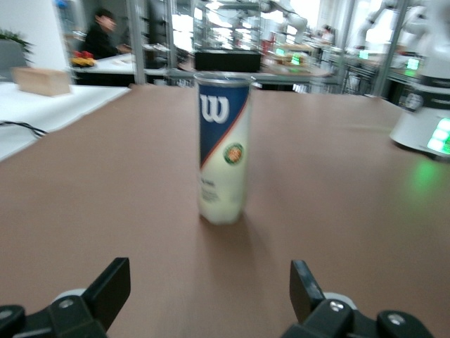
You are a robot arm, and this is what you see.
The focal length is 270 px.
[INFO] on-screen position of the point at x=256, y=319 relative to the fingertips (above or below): below
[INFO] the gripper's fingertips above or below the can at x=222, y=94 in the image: below
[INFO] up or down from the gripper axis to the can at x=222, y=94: up
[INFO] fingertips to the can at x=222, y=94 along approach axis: 170 mm
